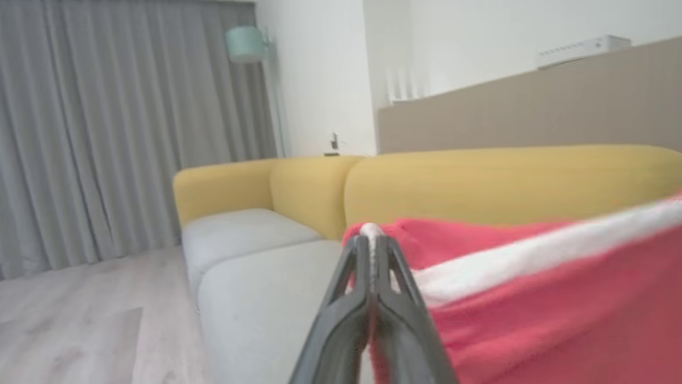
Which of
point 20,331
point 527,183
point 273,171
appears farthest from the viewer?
point 273,171

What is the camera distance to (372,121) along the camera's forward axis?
1.82 meters

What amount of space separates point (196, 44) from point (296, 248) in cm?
257.5

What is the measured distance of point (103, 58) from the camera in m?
2.96

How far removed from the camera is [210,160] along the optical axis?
3.32 m

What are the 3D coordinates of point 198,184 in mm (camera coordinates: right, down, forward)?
(-946, -45, 2504)

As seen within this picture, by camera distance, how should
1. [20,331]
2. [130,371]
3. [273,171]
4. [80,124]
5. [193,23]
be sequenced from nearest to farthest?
[130,371], [20,331], [273,171], [80,124], [193,23]

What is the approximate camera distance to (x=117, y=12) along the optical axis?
298.8 cm

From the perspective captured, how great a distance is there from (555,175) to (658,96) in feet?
1.07

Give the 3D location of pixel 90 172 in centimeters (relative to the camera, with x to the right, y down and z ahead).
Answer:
(-194.7, -15.1, 295.9)

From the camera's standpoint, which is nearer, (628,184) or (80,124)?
(628,184)

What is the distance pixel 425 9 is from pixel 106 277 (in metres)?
2.57

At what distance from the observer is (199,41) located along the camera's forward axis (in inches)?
127.77

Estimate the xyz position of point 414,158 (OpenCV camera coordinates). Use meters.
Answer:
(0.240, -0.108, 1.179)

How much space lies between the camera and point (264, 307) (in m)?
0.89

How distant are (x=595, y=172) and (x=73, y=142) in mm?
3398

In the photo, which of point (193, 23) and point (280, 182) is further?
point (193, 23)

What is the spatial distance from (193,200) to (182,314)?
93.0cm

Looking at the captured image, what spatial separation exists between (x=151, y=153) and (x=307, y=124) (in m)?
1.41

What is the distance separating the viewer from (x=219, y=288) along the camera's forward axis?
3.594 feet

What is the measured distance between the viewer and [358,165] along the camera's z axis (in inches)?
58.62

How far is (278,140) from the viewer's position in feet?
11.34
